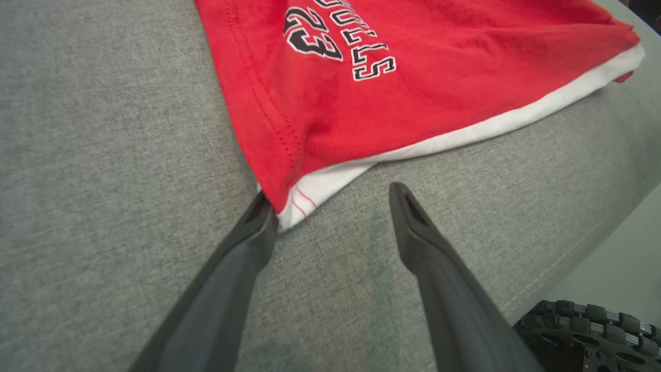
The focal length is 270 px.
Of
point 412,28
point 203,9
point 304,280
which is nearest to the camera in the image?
point 304,280

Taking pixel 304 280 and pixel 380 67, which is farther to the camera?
pixel 380 67

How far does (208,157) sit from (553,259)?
0.164 m

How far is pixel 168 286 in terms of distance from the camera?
0.270ft

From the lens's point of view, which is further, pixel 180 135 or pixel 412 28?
pixel 412 28

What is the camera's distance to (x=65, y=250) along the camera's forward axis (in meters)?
0.077

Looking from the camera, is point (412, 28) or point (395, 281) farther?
point (412, 28)

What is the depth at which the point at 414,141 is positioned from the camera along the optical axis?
120 millimetres

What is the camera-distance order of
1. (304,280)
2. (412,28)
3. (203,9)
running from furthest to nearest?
(412,28) → (203,9) → (304,280)

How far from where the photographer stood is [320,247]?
0.328ft

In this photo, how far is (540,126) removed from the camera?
153 mm

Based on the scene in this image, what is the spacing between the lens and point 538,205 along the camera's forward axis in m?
0.134

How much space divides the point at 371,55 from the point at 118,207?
0.121 m

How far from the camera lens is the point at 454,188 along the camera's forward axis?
12.4cm

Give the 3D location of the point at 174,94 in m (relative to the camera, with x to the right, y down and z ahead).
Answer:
(-0.064, -0.037, 0.104)

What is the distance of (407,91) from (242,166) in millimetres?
84

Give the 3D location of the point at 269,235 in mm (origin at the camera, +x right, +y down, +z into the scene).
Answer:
(-20, 16, 86)

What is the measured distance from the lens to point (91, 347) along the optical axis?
72 millimetres

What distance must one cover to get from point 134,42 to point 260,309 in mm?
124

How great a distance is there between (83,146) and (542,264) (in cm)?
19.9

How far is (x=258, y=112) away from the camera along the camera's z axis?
100mm

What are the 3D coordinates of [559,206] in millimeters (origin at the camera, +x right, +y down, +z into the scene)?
(122, 11, 138)

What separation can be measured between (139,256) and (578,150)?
230 millimetres
